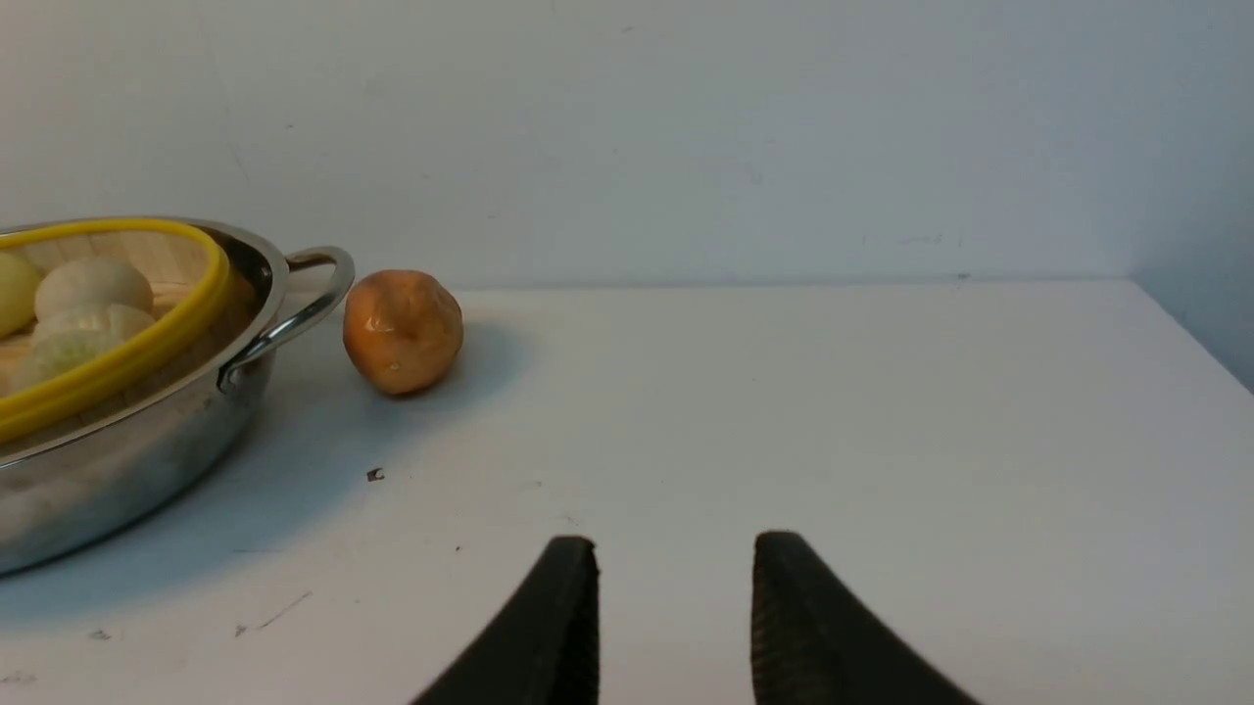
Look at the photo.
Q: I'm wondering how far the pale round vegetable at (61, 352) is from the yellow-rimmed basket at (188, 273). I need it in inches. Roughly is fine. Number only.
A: 4
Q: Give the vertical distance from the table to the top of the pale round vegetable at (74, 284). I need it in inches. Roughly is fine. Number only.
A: 4
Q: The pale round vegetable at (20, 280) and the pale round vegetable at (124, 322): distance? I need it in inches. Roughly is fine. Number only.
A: 4
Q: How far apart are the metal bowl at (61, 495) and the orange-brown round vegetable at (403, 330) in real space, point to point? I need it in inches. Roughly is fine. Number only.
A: 6
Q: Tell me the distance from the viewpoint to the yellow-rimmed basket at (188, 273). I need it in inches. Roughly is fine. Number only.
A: 20
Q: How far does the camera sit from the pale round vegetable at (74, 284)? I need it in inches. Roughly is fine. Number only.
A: 17
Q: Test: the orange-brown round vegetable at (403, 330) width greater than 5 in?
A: no
